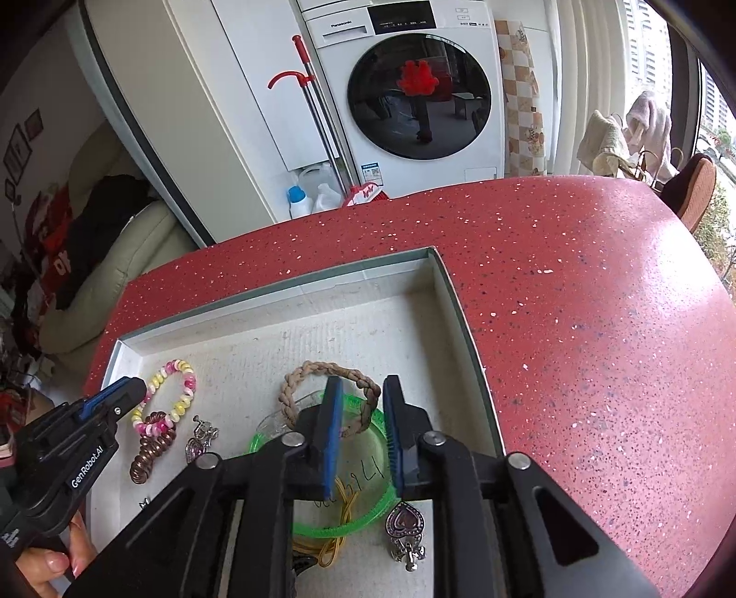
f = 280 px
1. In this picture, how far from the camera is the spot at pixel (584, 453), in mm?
99 mm.
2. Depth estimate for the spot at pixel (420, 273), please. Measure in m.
0.170 m.
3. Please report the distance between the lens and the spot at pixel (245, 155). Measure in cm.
69.0 cm.
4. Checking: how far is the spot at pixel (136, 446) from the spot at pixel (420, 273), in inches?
10.5 in.
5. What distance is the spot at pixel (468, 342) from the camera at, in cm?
12.0 cm.
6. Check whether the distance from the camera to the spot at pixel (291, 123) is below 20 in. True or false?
False.
